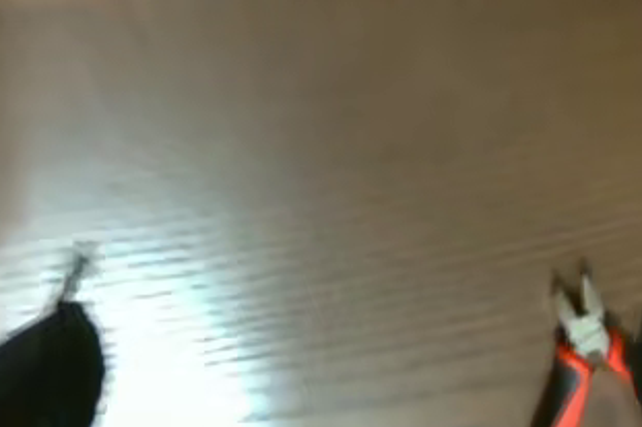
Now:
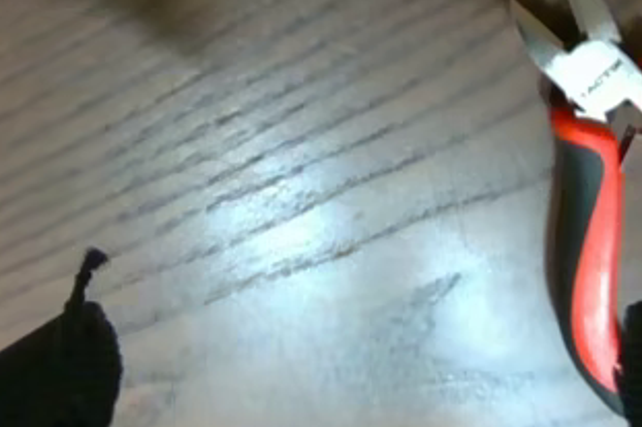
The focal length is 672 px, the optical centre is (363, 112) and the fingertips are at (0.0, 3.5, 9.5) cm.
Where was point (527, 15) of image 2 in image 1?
[562, 293]
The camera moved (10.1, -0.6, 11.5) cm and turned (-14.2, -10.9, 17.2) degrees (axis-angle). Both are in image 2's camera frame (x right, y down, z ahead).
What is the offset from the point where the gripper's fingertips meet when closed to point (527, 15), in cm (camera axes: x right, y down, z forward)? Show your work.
Same point in image 1: (562, 293)
Lens distortion: small
Without the rotation = (562, 293) rotated by (14.2, 10.9, -17.2) degrees = (726, 42)
Parallax in x = 726 - 527 = 199 px
Pixels from centre = 726 - 363 = 363 px
Depth = (focal length * move right - pixels from centre * move ahead) / parallax = (672 * 10.1 - 363 * 11.5) / 199 = (6787.2 - 4174.5) / 199 = 2612.7 / 199 = 13.1 cm
Right of the camera = (x - centre x) * depth / focal length = (527 - 363) * 13.1 / 672 = 3.2 cm
Down from the camera = (y - centre y) * depth / focal length = (15 - 112) * 13.1 / 672 = -1.9 cm
Offset = (right, down, depth) - fingertips = (3.2, -1.9, 13.1) - (0.0, 3.5, 9.5) = (3.2, -5.4, 3.6) cm
Is that point where the fingertips would close? no
